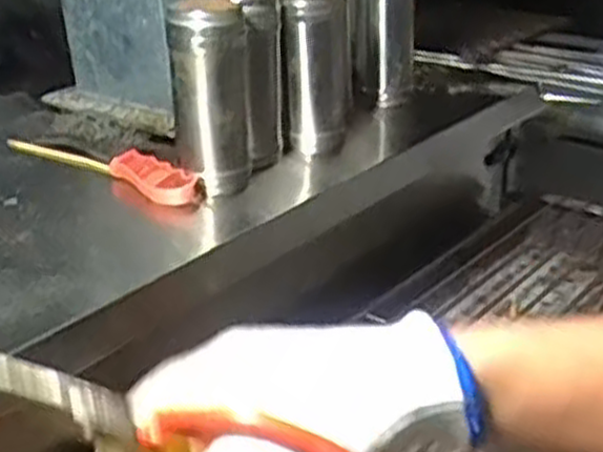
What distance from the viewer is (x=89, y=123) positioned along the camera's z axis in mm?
847

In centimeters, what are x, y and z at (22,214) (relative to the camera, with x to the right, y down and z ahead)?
(-22.4, -0.8, 68.7)

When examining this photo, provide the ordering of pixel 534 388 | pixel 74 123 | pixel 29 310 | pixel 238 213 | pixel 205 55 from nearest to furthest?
pixel 534 388, pixel 29 310, pixel 205 55, pixel 238 213, pixel 74 123

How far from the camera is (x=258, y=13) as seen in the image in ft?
2.362

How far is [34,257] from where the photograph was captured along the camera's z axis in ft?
2.056

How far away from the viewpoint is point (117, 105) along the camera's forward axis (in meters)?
0.894

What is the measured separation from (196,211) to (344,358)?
372 mm

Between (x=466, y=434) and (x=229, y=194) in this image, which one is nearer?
(x=466, y=434)

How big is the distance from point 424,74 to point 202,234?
1.414ft

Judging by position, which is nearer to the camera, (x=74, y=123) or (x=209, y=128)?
(x=209, y=128)

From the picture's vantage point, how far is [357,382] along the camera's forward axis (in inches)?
14.88

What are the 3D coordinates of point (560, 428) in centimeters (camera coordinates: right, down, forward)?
(11.6, 9.1, 37.4)

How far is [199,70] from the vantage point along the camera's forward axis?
681 millimetres

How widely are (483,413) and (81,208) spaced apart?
42.5cm

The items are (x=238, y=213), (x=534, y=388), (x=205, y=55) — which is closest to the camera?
(x=534, y=388)

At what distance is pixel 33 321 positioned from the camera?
558mm

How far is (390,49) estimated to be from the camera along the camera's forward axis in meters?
0.918

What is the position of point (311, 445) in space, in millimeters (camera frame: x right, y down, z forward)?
(4, 86, 328)

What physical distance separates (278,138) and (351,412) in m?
0.452

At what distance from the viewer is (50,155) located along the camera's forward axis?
81.6 cm

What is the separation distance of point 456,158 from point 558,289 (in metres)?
0.226

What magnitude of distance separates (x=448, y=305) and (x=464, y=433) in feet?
2.339

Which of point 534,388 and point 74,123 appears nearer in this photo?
point 534,388
